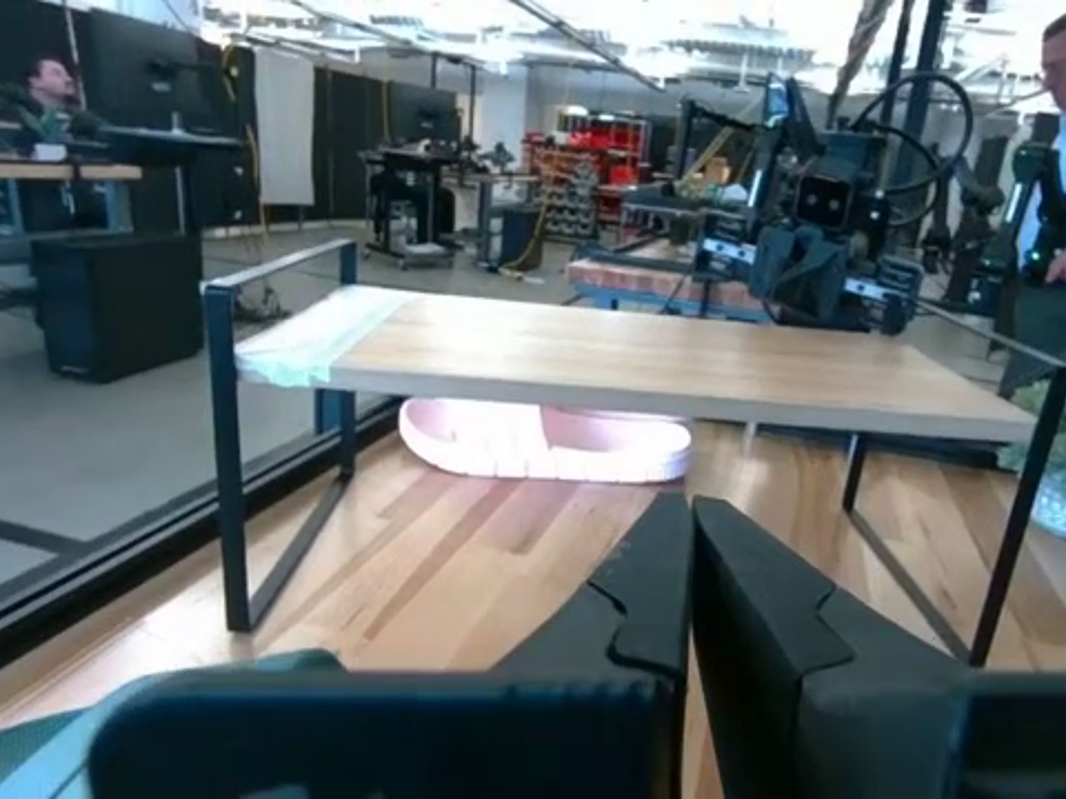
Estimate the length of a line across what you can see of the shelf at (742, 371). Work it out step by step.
True size ≈ 34.4 cm
Endpoints: (362, 339), (986, 392)
Size in pixels = √((986 - 362)² + (392 - 339)²) = 626 px
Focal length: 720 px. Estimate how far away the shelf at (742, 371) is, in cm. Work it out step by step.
Distance from the camera = focal length × true size / size in pixels = 720 × 34.4 / 626 = 39.6 cm
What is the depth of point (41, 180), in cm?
298.2
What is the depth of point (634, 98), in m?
4.46
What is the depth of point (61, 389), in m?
2.86
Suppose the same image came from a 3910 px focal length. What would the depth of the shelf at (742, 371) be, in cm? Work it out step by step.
Distance from the camera = focal length × true size / size in pixels = 3910 × 34.4 / 626 = 214.9 cm
